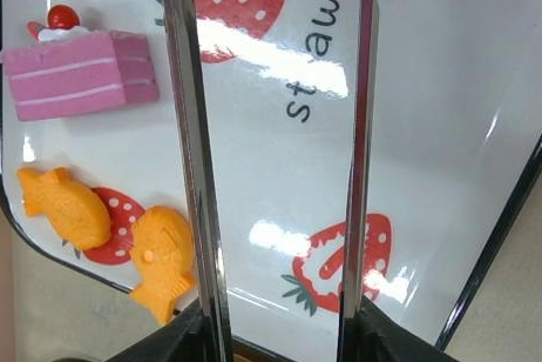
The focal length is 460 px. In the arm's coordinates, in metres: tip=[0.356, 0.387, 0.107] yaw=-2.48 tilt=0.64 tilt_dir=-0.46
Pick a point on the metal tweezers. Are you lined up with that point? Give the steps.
Metal tweezers: pixel (216, 307)
Going straight down, the gripper lands at: (338, 227)
Offset right in the picture ≈ -0.009 m
Offset up in the picture ≈ 0.007 m (measured parallel to the ground, though from here the point appears below the landing spot)
Picture right, in the arm's axes = (cos(yaw), sin(yaw)) = (cos(-2.48), sin(-2.48)) = (-0.789, -0.614)
Picture up, in the arm's axes = (-sin(yaw), cos(yaw)) = (0.614, -0.789)
Move = offset right * picture right + offset up * picture up = -0.009 * (-0.789, -0.614) + 0.007 * (0.614, -0.789) = (0.011, 0.000) m
Goal = tip + move = (0.356, 0.387) + (0.011, 0.000) = (0.367, 0.387) m
Length of the move = sqrt(0.011^2 + 0.000^2) = 0.011 m
Lined up (within 0.02 m)? 0.011 < 0.02, so yes
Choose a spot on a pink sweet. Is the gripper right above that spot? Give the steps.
Pink sweet: pixel (94, 72)
Going straight down, the gripper lands at: (338, 227)
Offset right in the picture ≈ -0.107 m
Offset up in the picture ≈ 0.072 m
Picture right, in the arm's axes = (cos(yaw), sin(yaw)) = (cos(-2.48), sin(-2.48)) = (-0.789, -0.614)
Picture up, in the arm's axes = (-sin(yaw), cos(yaw)) = (0.614, -0.789)
Move = offset right * picture right + offset up * picture up = -0.107 * (-0.789, -0.614) + 0.072 * (0.614, -0.789) = (0.129, 0.009) m
Goal = tip + move = (0.356, 0.387) + (0.129, 0.009) = (0.485, 0.396) m
Length of the move = sqrt(0.129^2 + 0.009^2) = 0.129 m
Lined up (within 0.02 m)? 0.129 >= 0.02, so no
